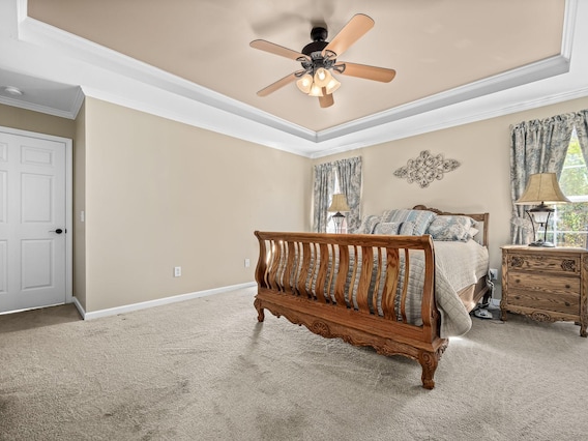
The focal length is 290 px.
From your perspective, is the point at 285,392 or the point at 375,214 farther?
the point at 375,214

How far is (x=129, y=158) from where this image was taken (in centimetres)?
321

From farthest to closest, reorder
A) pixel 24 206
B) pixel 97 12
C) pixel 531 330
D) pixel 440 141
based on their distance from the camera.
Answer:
pixel 440 141, pixel 24 206, pixel 531 330, pixel 97 12

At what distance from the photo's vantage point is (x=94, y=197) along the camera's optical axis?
2965 mm

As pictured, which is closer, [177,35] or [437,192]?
[177,35]

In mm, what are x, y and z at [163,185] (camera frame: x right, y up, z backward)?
(-1577, 416, -3474)

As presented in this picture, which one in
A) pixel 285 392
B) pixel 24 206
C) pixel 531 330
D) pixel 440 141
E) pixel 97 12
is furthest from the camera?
pixel 440 141

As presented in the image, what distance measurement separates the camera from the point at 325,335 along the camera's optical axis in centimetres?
213

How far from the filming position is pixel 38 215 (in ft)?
11.0

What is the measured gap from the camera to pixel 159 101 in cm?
323

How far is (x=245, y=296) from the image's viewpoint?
12.4ft

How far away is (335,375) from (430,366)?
1.83ft

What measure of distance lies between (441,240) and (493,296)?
894 millimetres

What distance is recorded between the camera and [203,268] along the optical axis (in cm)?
384

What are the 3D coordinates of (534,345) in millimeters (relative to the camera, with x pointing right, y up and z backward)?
(1900, -986, -2317)

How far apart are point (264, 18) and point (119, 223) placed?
247 cm

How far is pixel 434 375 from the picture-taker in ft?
5.92

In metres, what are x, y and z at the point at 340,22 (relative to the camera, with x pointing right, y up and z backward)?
(0.35, 1.50, -2.21)

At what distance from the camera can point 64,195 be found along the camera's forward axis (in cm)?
352

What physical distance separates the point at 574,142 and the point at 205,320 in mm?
4216

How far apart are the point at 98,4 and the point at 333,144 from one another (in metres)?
3.57

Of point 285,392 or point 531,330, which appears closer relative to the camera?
point 285,392

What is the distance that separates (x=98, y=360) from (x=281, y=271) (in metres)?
1.49
